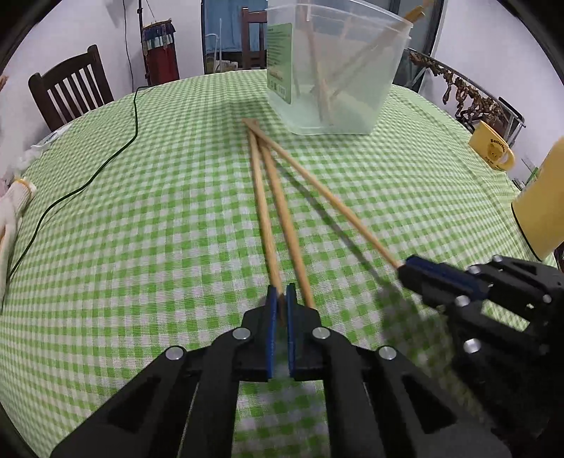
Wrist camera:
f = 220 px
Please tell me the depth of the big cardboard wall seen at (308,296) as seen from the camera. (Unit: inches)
Not in this picture.
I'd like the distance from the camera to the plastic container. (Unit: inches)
Approx. 6.7 inches.
